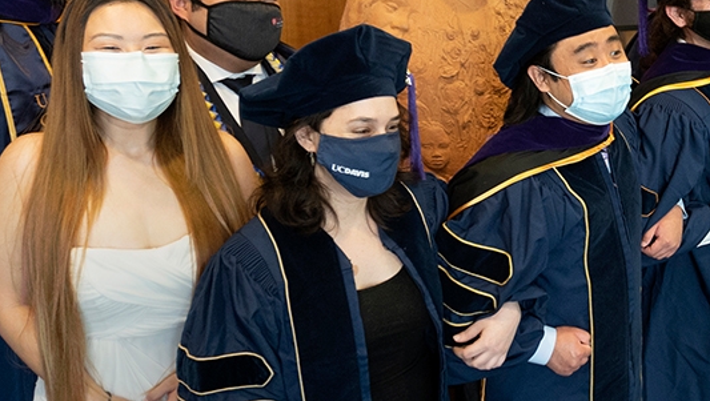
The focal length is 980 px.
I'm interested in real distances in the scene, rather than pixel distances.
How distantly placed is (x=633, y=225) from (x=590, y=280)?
22 cm

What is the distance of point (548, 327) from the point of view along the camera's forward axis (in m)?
2.41

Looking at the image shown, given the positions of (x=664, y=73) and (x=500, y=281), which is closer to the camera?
(x=500, y=281)

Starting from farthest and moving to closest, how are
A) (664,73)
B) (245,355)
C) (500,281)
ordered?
1. (664,73)
2. (500,281)
3. (245,355)

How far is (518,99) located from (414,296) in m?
0.70

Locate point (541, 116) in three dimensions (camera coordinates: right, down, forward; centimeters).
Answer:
(48, -22, 250)

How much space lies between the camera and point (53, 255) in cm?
205

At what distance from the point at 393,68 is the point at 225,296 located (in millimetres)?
575

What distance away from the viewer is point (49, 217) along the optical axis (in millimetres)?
2052

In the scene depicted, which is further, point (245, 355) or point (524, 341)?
point (524, 341)

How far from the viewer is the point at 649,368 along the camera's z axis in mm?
3023

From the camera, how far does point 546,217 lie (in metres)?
2.36

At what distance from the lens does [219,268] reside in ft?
6.53

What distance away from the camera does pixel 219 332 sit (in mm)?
1965

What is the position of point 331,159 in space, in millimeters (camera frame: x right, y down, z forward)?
(-48, -85, 2009)

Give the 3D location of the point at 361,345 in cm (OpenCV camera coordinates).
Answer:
(1, 30, 202)

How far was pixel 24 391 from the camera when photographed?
105 inches

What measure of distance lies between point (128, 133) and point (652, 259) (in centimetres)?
151

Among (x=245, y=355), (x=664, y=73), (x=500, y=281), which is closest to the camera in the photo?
(x=245, y=355)

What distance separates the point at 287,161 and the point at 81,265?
18.6 inches

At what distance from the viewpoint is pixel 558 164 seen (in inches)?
94.1

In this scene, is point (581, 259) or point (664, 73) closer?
point (581, 259)

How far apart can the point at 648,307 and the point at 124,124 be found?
1.73m
